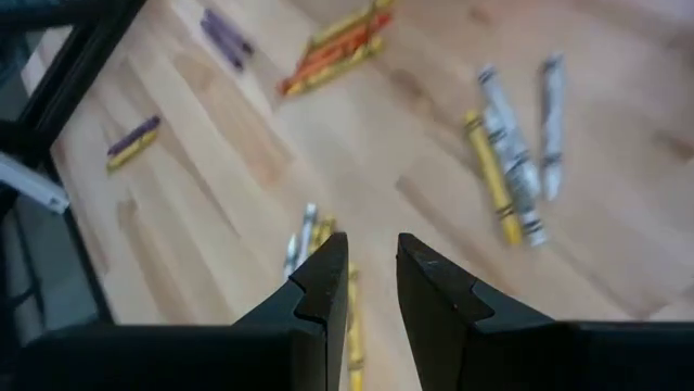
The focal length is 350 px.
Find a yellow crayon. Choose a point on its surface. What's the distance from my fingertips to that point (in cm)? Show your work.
Where the fingertips would meet: at (379, 253), depth ≈ 10.9 cm
Yellow crayon: at (473, 118), depth ≈ 23.4 cm
Forward = object depth − fingertip depth = 23.4 − 10.9 = 12.5 cm
Right of the fingertips ≈ 7.4 cm
Down from the fingertips ≈ -6.8 cm
Total distance = √(forward² + right² + down²) = √(12.5² + 7.4² + (-6.8)²) = 16.0 cm
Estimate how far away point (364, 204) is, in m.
0.266
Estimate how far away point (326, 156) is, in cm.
28.7
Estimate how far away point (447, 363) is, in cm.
7.0
